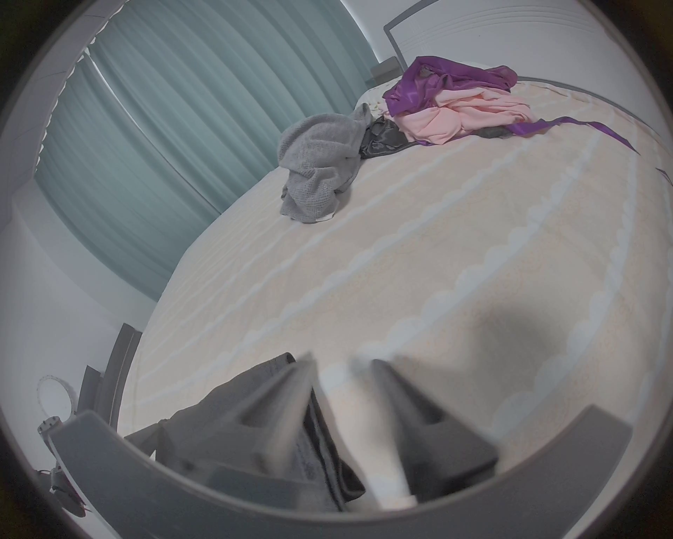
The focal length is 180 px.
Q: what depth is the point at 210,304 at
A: 11.5 in
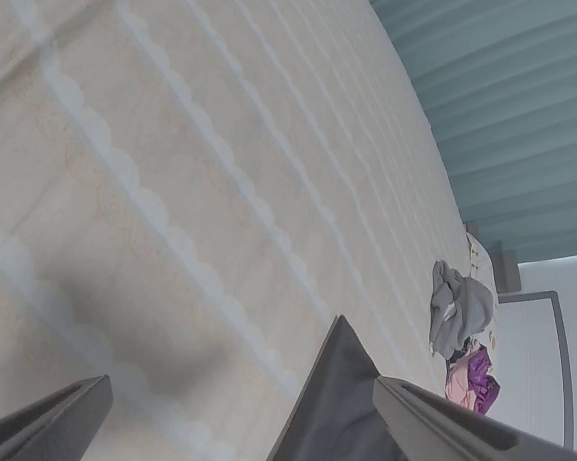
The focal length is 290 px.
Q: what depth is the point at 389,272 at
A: 16.2 in
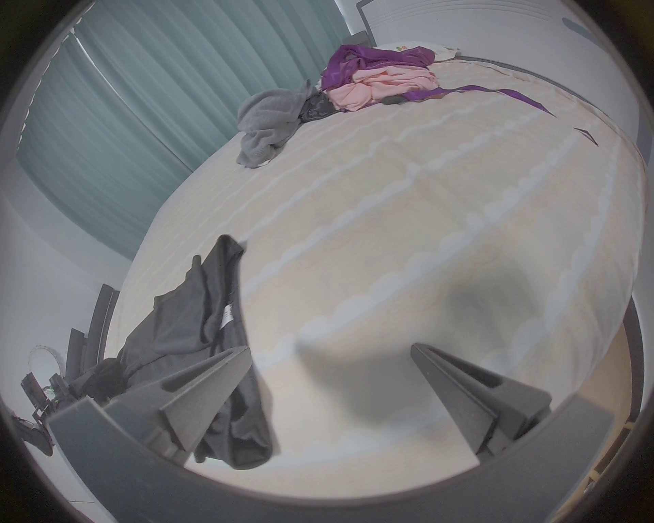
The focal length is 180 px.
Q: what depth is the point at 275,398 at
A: 4.1 in
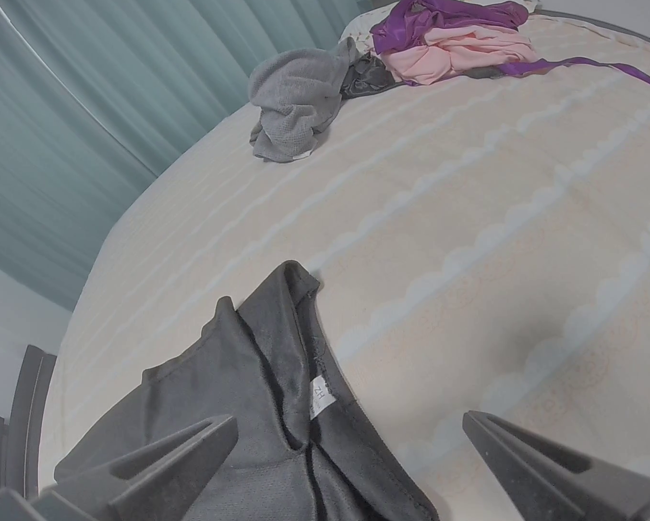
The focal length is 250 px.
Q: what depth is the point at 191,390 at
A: 6.7 in
